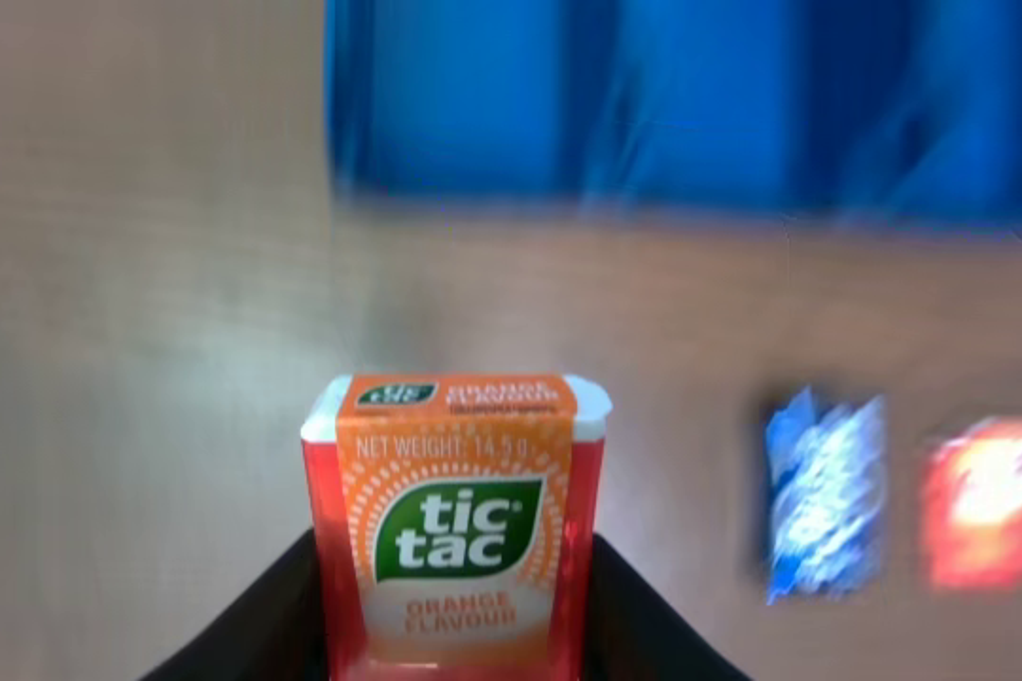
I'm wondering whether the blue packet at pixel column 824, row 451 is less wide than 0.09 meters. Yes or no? Yes.
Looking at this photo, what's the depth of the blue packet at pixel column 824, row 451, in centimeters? 28.9 centimeters or so.
